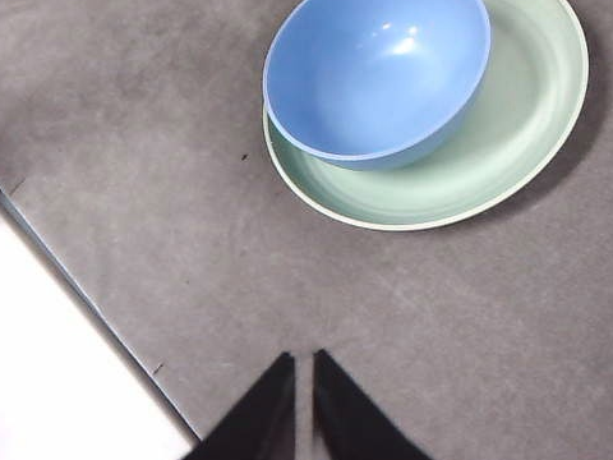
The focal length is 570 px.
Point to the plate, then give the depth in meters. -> (521, 105), 0.355 m
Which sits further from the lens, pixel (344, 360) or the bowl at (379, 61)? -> The bowl at (379, 61)
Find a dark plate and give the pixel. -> Not in the image
